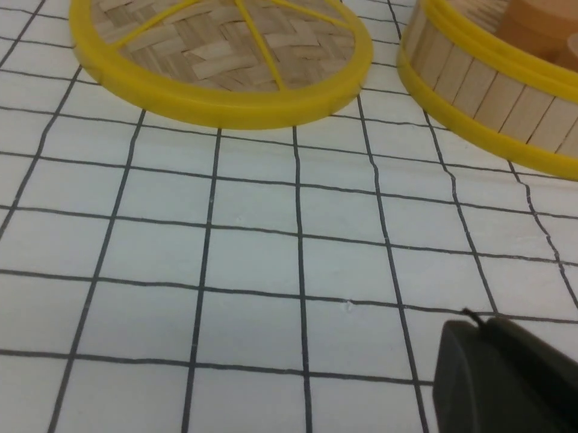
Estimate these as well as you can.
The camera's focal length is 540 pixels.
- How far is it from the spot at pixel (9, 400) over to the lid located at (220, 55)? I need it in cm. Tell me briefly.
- 23.9 centimeters or so.
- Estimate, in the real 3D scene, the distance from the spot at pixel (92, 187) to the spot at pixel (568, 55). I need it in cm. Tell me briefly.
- About 30.2 centimeters.
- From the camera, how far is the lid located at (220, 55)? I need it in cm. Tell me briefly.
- 35.1 centimeters from the camera.
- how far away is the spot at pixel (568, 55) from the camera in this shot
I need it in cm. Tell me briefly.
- 35.6 centimeters, roughly.
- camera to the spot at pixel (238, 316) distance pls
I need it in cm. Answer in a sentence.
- The spot at pixel (238, 316) sits about 24.1 centimeters away.
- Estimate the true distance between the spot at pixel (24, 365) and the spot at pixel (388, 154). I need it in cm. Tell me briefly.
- Approximately 23.8 centimeters.
